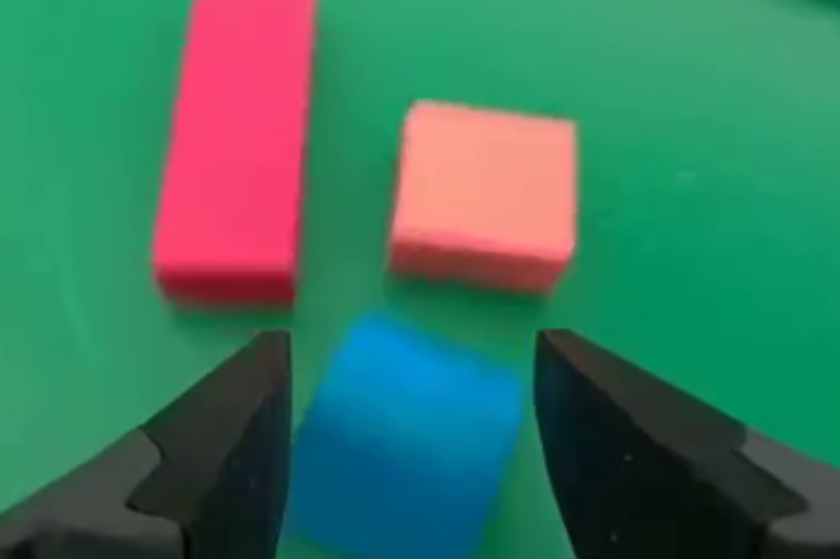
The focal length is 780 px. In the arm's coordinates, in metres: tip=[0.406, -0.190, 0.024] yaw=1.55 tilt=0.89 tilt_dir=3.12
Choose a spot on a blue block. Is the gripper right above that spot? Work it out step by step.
Blue block: pixel (397, 445)
Going straight down, the gripper lands at: (402, 384)
Offset right in the picture ≈ -0.001 m
Offset up in the picture ≈ -0.009 m
Picture right, in the arm's axes = (cos(yaw), sin(yaw)) = (cos(1.55), sin(1.55)) = (0.021, 1.000)
Picture up, in the arm's axes = (-sin(yaw), cos(yaw)) = (-1.000, 0.021)
Move = offset right × picture right + offset up × picture up = -0.001 × (0.021, 1.000) + (-0.009) × (-1.000, 0.021) = (0.009, -0.001) m
Target = tip + move = (0.406, -0.190) + (0.009, -0.001) = (0.415, -0.191) m
Length of the move = √(0.009² + (-0.001)²) = 0.009 m
Lined up (within 0.02 m)? 0.009 < 0.02, so yes
